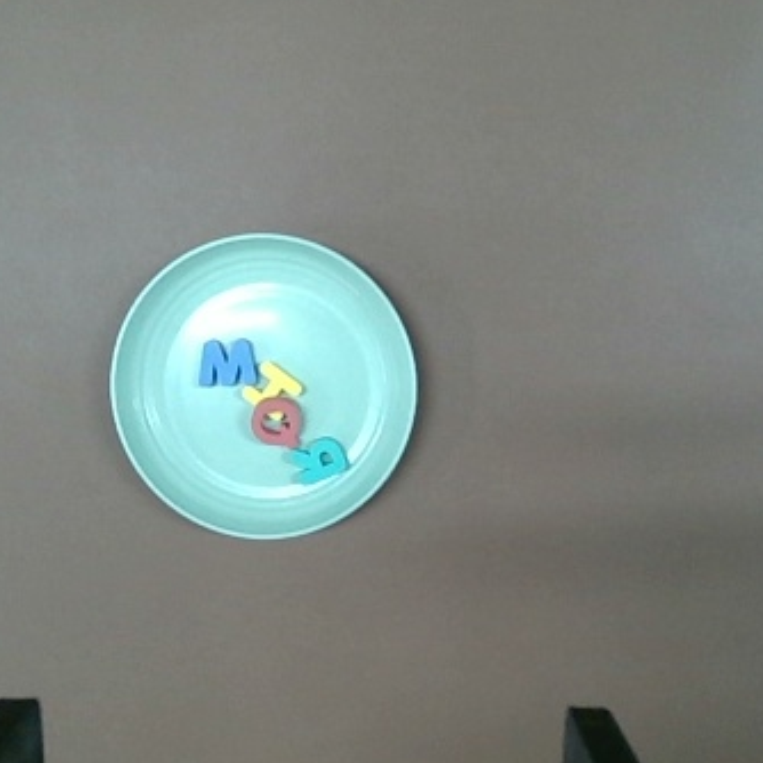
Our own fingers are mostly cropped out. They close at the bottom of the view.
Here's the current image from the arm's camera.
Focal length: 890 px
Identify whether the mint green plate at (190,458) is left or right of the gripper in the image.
left
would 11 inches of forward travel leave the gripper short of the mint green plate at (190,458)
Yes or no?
Yes
